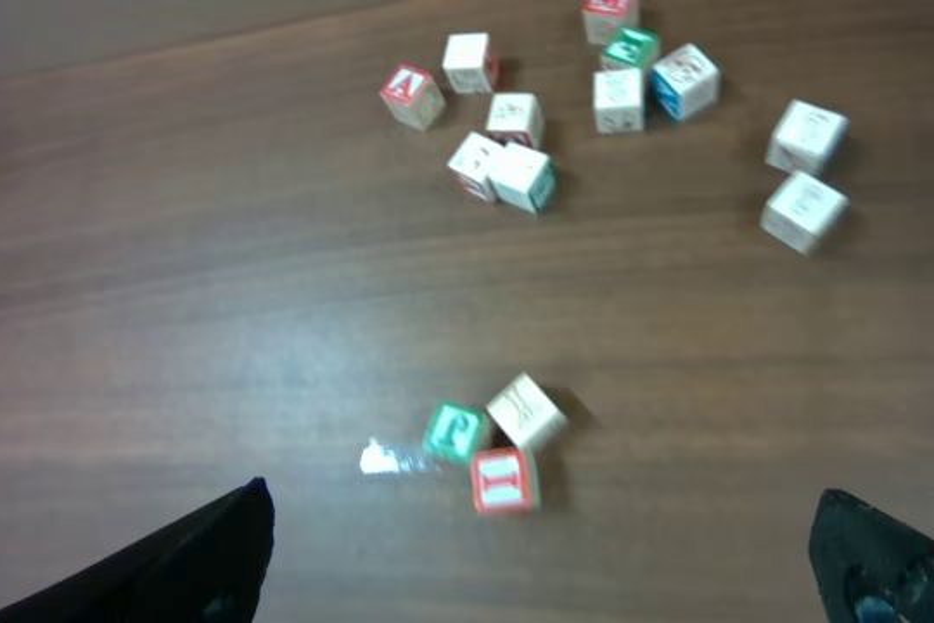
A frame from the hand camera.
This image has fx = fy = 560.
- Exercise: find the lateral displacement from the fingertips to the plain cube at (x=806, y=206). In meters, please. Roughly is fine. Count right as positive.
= 0.15
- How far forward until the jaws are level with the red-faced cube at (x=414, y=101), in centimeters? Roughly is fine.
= 36
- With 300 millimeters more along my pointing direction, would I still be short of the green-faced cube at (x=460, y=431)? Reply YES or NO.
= NO
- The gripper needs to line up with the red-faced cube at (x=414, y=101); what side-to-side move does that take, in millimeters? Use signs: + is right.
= -95
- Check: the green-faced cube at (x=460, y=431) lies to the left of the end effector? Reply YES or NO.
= YES
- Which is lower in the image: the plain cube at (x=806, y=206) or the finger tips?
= the finger tips
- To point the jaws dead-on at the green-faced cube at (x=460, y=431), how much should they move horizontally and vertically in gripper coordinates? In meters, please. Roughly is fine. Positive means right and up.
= (-0.05, -0.12)
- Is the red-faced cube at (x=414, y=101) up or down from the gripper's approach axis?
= up
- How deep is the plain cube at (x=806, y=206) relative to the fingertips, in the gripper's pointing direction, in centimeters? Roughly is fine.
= 24
